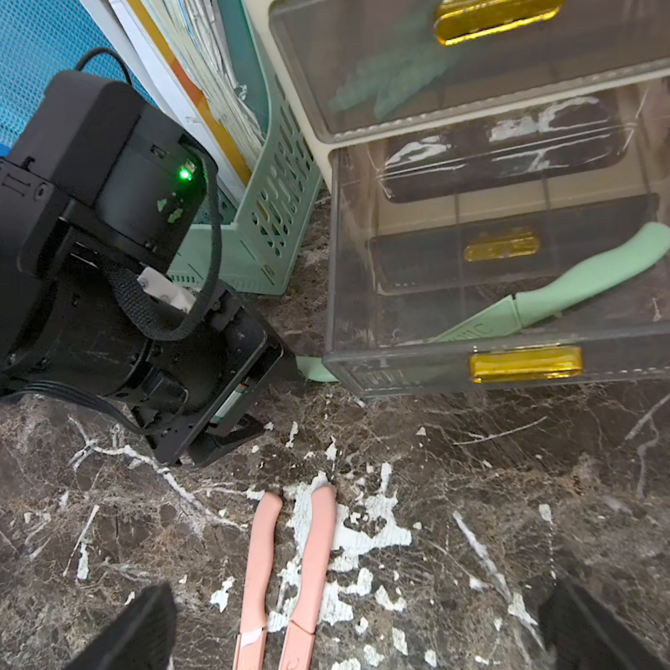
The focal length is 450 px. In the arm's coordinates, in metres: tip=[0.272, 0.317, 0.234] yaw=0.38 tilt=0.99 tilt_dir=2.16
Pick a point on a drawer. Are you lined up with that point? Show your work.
Drawer: pixel (431, 37)
Where the gripper would land, going straight down: (467, 617)
Offset right in the image ≈ 0.027 m (as if seen from straight overhead; perspective puts the point's pixel left of the landing spot)
Offset up in the image ≈ 0.208 m
Image right, in the arm's axes = (cos(yaw), sin(yaw)) = (cos(0.38), sin(0.38)) = (0.929, 0.371)
Image up, in the arm's axes = (-sin(yaw), cos(yaw)) = (-0.371, 0.929)
Move = offset right · image right + offset up · image up = 0.027 · (0.929, 0.371) + 0.208 · (-0.371, 0.929) = (-0.052, 0.203) m
Goal = tip + move = (0.272, 0.317) + (-0.052, 0.203) = (0.220, 0.520) m
Length of the move = √((-0.052)² + 0.203²) = 0.210 m
Lined up (within 0.02 m)? 0.210 ≥ 0.02, so no
